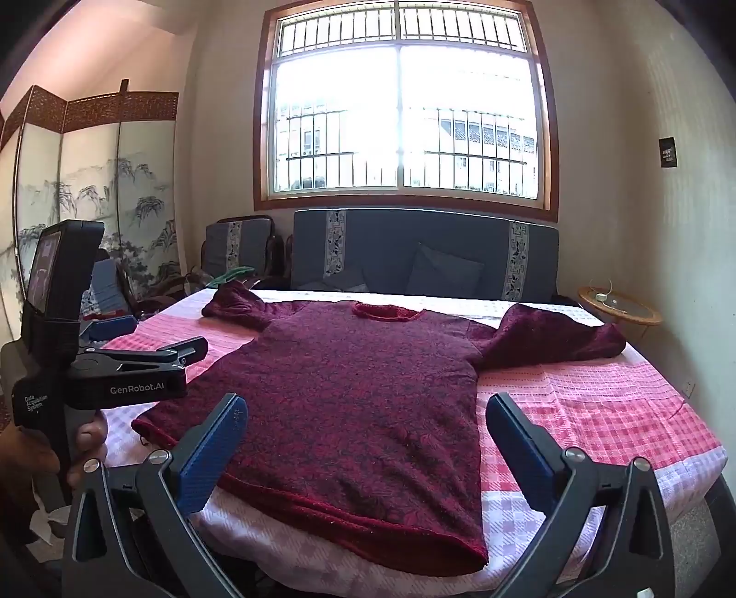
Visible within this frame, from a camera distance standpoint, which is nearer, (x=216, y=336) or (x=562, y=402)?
(x=562, y=402)

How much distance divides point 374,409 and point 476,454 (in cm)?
13.5

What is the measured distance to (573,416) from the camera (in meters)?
0.306

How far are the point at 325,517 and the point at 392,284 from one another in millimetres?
1409

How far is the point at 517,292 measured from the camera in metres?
1.402

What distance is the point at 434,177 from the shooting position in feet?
5.588

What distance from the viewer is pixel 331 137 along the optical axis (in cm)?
175.7

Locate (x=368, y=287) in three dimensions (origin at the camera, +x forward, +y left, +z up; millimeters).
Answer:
(1586, -9, 145)

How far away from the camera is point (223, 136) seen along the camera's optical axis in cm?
165.6

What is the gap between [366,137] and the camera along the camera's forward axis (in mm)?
1692

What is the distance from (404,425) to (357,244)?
4.514 feet

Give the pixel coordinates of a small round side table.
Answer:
[619, 311]

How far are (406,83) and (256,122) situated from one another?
42.31 inches

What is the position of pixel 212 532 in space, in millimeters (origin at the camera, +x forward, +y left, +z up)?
(169, 140, -199)

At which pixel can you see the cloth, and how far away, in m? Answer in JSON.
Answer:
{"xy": [598, 405], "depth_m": 0.318}

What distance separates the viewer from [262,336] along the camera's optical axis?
509 mm

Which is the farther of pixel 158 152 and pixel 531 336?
pixel 158 152

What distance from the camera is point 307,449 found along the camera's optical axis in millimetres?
270
